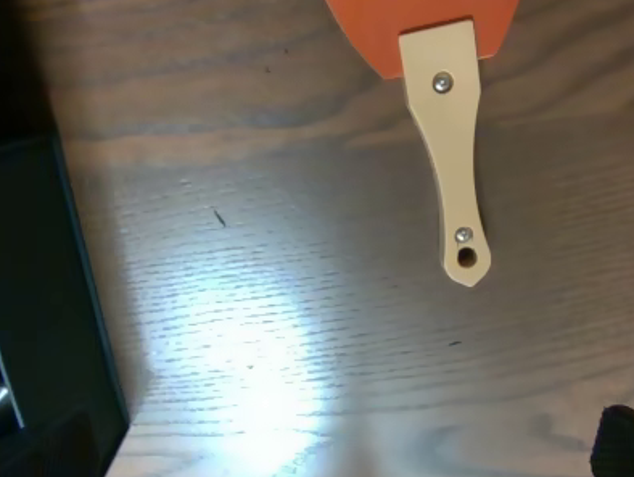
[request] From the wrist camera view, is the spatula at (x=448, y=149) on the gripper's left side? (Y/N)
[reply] N
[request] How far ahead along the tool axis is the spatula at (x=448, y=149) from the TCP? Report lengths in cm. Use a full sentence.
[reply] The along-axis distance from the fingertips to the spatula at (x=448, y=149) works out to 17.7 cm.
